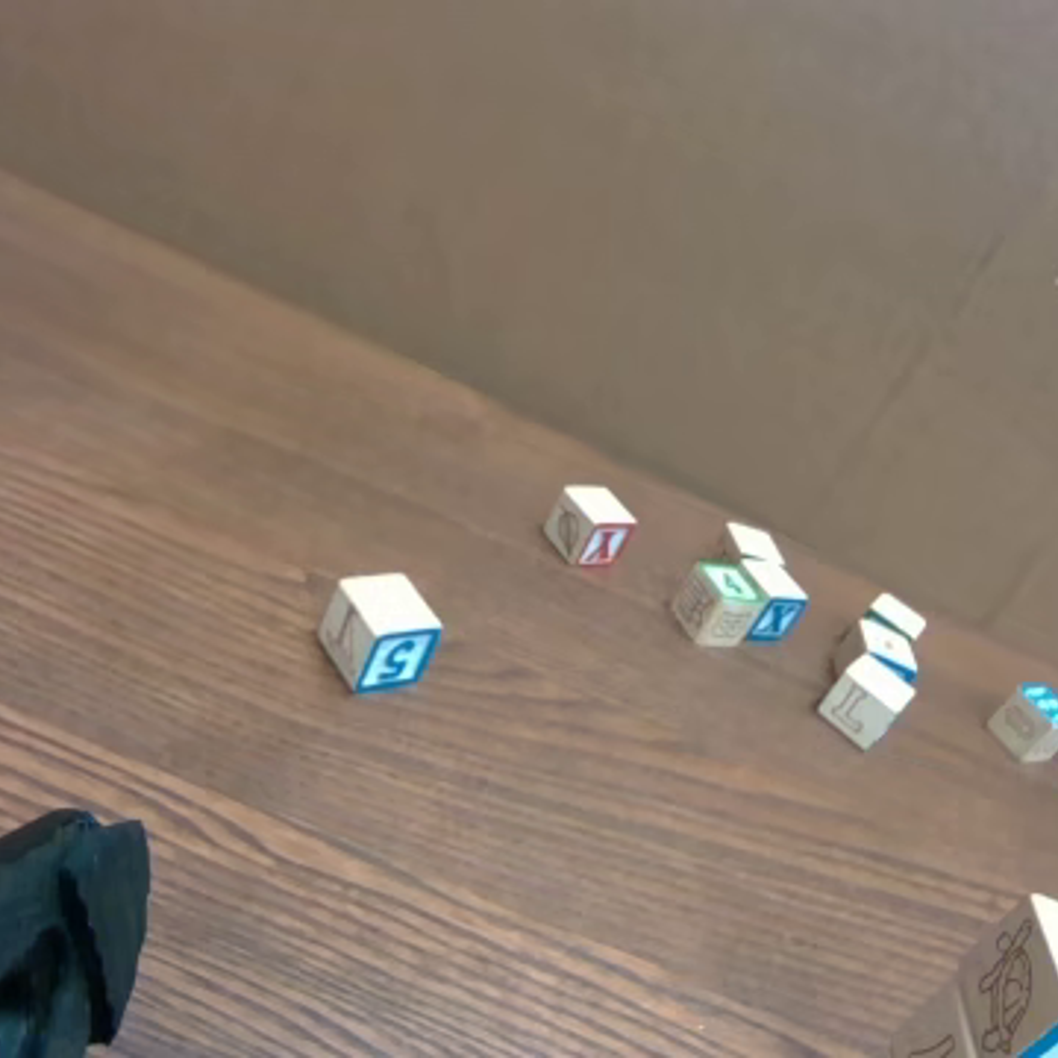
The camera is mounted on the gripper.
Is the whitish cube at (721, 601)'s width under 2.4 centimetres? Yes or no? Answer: No
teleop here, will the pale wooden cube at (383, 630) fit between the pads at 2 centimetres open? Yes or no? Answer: No
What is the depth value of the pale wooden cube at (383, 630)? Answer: Roughly 33.7 centimetres
